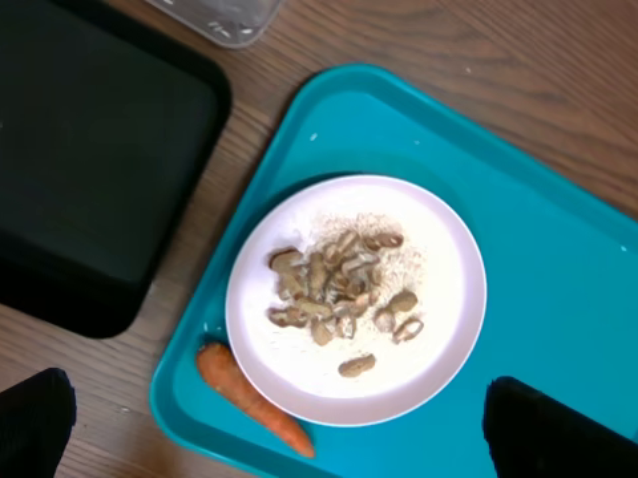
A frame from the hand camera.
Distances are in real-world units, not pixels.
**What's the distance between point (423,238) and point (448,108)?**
4 inches.

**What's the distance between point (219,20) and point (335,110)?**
4 inches.

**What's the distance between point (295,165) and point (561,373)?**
11 inches.

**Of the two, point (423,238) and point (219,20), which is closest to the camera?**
Point (219,20).

